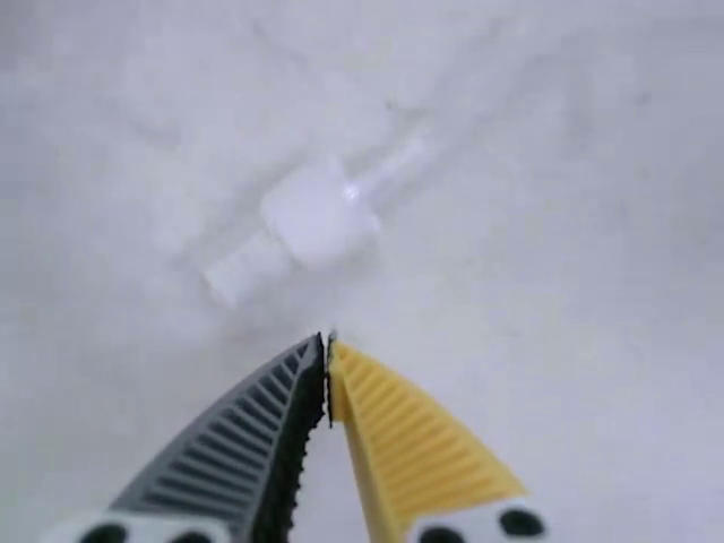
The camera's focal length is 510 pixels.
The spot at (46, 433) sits 145 mm from the camera.
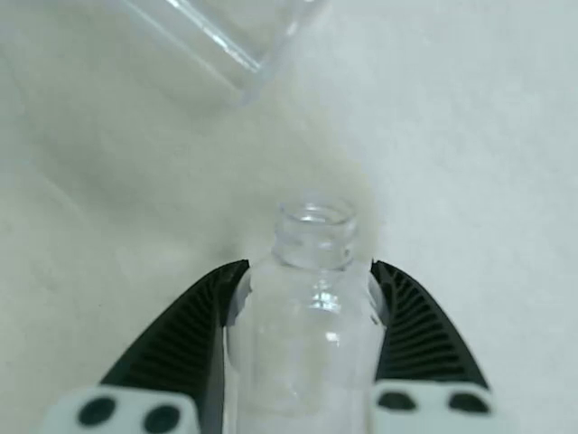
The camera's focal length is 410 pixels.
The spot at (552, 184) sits 115 mm from the camera.
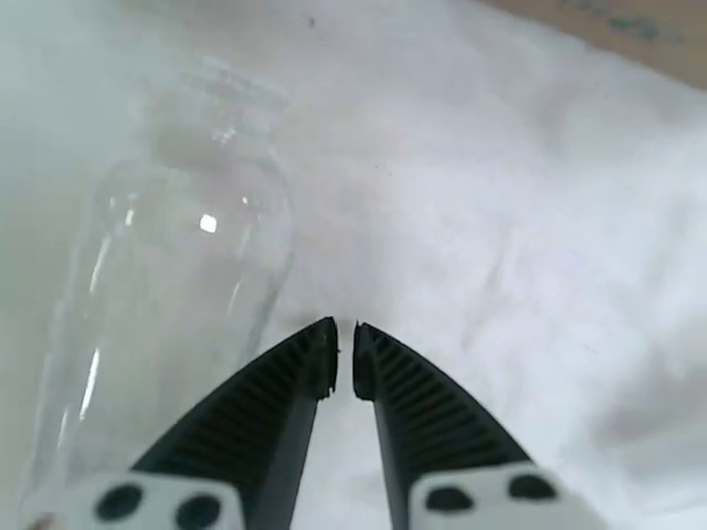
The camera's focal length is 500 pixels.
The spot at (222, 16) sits 107 mm from the camera.
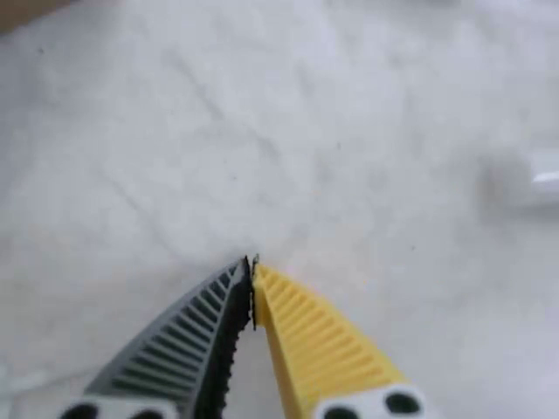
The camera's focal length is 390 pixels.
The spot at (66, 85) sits 119 mm from the camera.
